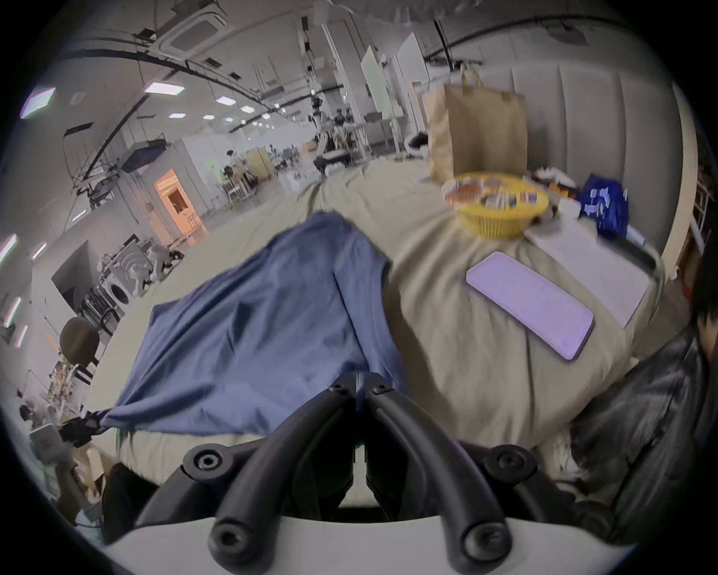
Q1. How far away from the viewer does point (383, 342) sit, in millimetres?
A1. 196 millimetres

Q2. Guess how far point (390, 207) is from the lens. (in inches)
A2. 18.2 inches

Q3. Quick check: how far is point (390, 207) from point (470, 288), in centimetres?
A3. 29.9 centimetres

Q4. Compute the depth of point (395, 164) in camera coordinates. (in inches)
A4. 30.8 inches

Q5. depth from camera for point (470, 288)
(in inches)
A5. 9.3 inches

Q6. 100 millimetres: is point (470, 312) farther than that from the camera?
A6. yes

